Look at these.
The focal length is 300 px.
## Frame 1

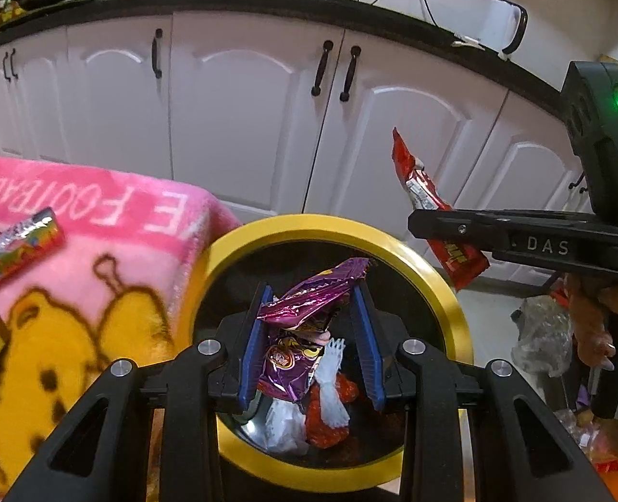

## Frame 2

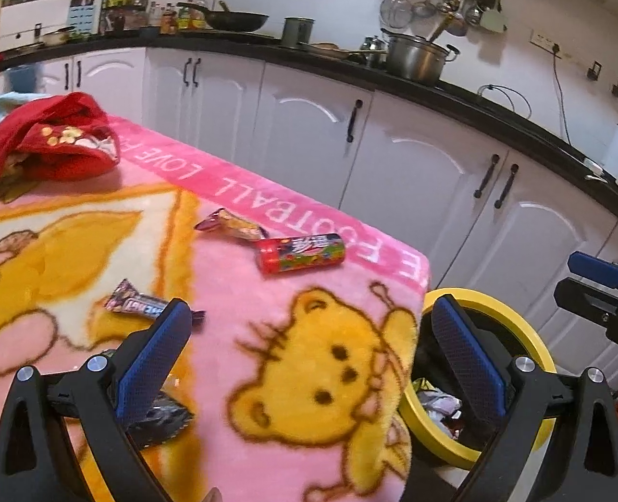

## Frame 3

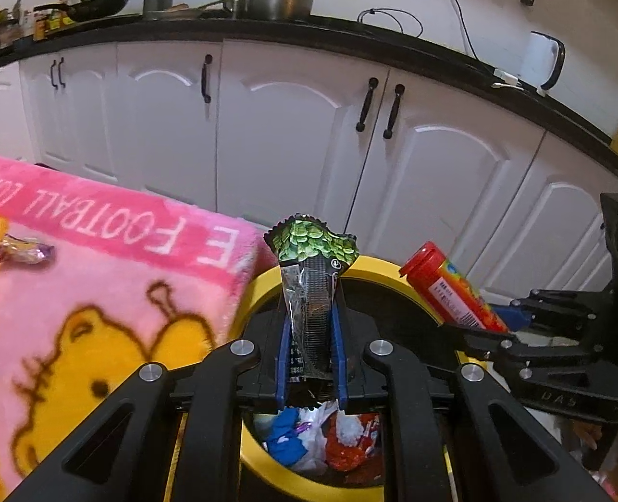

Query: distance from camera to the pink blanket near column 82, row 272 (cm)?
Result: 20.4
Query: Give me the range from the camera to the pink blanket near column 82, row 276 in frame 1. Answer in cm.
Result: 16.4
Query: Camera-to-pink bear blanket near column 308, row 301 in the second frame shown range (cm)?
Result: 27.1
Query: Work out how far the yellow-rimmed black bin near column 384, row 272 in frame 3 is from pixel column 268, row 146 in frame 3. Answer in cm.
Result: 49.5
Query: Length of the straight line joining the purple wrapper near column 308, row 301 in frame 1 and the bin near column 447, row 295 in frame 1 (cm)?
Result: 22.7
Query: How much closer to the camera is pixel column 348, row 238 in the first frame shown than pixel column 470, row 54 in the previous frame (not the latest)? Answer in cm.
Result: 55.4
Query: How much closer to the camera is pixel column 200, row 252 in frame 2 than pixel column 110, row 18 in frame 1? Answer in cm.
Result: 14.8
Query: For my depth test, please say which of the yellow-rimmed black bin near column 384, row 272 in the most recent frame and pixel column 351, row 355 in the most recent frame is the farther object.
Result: yellow-rimmed black bin near column 384, row 272 in the most recent frame
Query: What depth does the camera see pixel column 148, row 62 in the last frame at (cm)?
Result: 60.5
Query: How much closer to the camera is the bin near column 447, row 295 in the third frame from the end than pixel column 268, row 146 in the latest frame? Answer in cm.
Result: 42.0
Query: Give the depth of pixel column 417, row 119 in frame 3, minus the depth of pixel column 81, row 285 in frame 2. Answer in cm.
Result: 35.2
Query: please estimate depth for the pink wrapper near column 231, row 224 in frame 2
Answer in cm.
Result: 29.6
